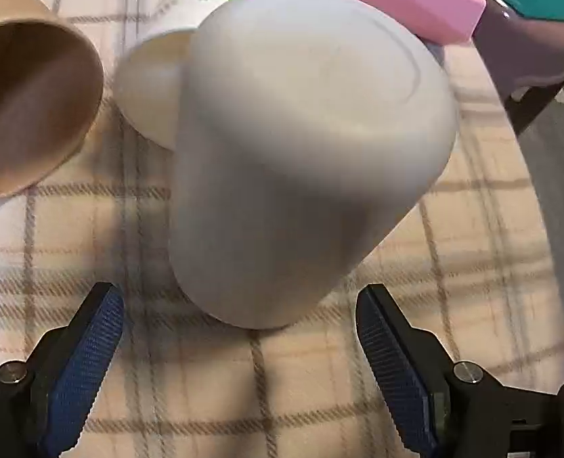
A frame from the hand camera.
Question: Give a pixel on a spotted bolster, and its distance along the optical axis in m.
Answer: I'd need a view that shows the spotted bolster, and this one doesn't.

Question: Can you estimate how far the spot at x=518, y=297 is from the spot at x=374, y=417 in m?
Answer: Close to 0.105 m.

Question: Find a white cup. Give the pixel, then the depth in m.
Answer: x=309, y=153, 0.073 m

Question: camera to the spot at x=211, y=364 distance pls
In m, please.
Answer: That's 0.160 m.

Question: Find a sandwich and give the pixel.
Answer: I can't tell, because I don't see any sandwich.

